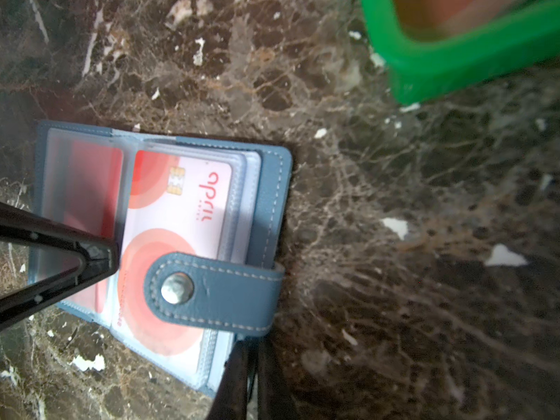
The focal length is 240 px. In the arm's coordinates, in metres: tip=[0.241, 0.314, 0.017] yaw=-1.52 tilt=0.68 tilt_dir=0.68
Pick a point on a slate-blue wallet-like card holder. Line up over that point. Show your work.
Slate-blue wallet-like card holder: at (267, 203)
Where the gripper would land: (251, 350)
Gap right in the picture ≈ 0.008 m
Gap up in the picture ≈ 0.055 m
Picture right, in the arm's axes = (cos(yaw), sin(yaw)) = (cos(-1.52), sin(-1.52)) = (0.051, -0.999)
Picture up, in the arm's axes = (-sin(yaw), cos(yaw)) = (0.999, 0.051)
Move = gap right × picture right + gap up × picture up = 0.008 × (0.051, -0.999) + 0.055 × (0.999, 0.051) = (0.055, -0.005) m
New position = tip + move = (0.241, 0.314) + (0.055, -0.005) = (0.296, 0.309) m
Distance to move = √(0.055² + (-0.005)²) = 0.055 m
Lined up to begin with (within 0.02 m)? 0.055 ≥ 0.02, so no
